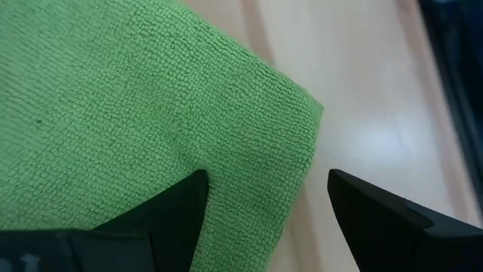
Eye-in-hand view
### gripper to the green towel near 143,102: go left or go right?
left

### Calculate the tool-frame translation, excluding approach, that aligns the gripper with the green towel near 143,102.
Left by 5.6 centimeters, up by 3.3 centimeters.

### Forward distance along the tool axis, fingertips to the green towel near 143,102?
Approximately 1.3 centimeters.

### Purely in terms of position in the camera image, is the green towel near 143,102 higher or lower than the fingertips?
Higher.

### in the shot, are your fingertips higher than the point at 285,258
Yes.

